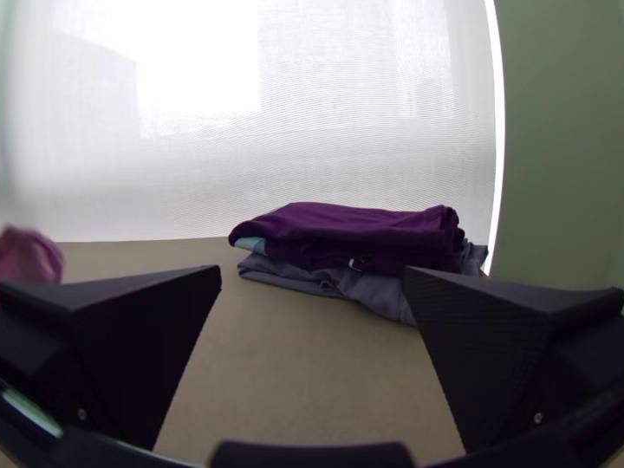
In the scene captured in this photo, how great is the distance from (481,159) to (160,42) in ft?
2.535

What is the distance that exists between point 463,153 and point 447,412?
583 mm

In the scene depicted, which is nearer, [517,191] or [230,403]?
[230,403]

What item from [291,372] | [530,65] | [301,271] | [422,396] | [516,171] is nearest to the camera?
[422,396]

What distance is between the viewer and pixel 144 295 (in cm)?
6.2

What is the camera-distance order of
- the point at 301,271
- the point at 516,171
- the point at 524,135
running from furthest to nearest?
the point at 516,171 → the point at 524,135 → the point at 301,271

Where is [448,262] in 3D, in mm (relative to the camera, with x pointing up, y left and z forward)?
(-32, -142, 289)

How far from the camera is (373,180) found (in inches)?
23.86

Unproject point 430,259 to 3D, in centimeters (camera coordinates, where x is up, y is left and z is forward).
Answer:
(-2.9, -12.3, 29.5)

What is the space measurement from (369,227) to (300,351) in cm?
15.8

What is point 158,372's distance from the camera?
65 mm

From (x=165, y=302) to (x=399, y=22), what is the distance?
0.660 meters

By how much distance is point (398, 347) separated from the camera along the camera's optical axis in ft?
0.870

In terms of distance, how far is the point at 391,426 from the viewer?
183mm

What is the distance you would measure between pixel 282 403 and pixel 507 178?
0.697 metres

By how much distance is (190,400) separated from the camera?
210mm

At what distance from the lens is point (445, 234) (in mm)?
289

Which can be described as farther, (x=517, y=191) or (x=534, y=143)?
(x=517, y=191)

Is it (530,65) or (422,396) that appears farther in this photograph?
(530,65)

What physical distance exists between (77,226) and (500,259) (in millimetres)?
1083

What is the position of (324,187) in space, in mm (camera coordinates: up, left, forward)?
(94, -26, 602)

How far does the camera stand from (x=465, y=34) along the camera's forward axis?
503 mm

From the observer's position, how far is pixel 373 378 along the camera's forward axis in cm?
23.3
